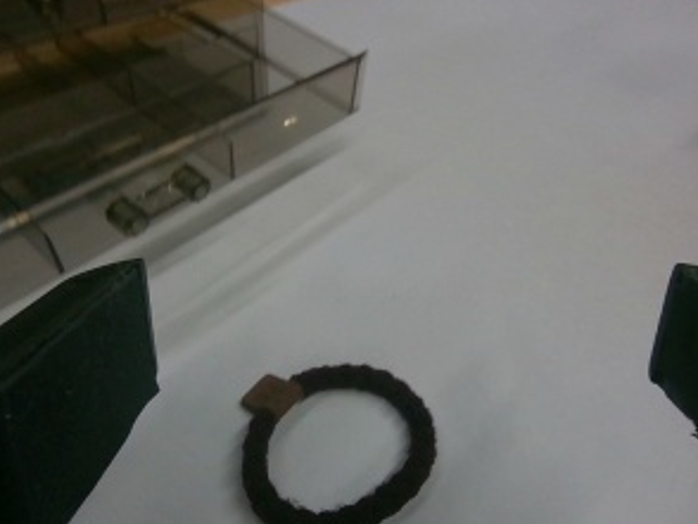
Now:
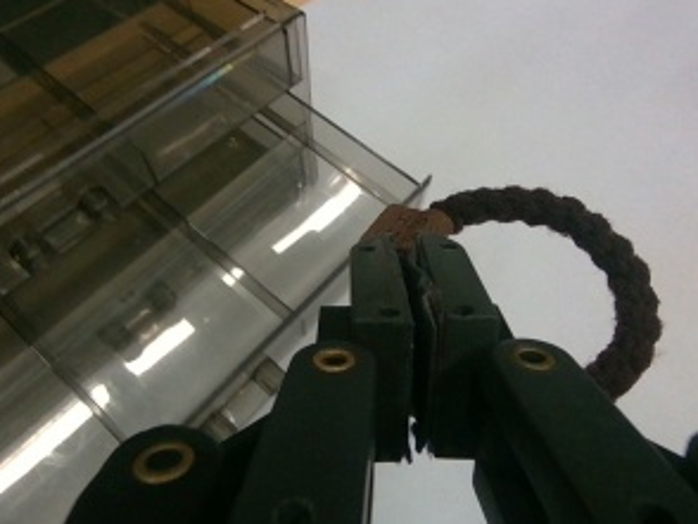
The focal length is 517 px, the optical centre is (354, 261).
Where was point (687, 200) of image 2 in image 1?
[615, 150]
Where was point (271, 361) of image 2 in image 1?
[193, 170]
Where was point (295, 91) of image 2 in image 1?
out of view
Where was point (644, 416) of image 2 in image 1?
[580, 300]
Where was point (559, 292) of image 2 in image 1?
[494, 204]
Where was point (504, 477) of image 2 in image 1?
on the gripper
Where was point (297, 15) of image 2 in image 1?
out of view
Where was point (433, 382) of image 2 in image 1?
on the gripper
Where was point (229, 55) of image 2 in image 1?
out of view
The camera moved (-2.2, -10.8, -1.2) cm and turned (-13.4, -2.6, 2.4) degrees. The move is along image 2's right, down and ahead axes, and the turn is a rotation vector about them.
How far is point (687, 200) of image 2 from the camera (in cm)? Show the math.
In image 1: (615, 150)
Lens distortion: small
Without the rotation = (615, 150) rotated by (13.4, 2.6, -2.4) degrees = (662, -4)
Parallax in y = -4 - 200 = -204 px
Pixels from centre = -4 - 261 = -265 px
Depth = (focal length × move down - pixels from centre × move ahead) / parallax = (517 × (-10.8) - (-265) × (-1.2)) / (-204) = (-5583.6 - 318) / (-204) = -5901.6 / (-204) = 28.9 cm
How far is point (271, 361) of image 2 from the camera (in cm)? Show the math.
In image 1: (193, 170)
Lens distortion: small
Without the rotation = (193, 170) rotated by (13.4, 2.6, -2.4) degrees = (202, 47)
Parallax in y = 47 - 361 = -314 px
Pixels from centre = 47 - 261 = -214 px
Depth = (focal length × move down - pixels from centre × move ahead) / parallax = (517 × (-10.8) - (-214) × (-1.2)) / (-314) = (-5583.6 - 256.8) / (-314) = -5840.4 / (-314) = 18.6 cm
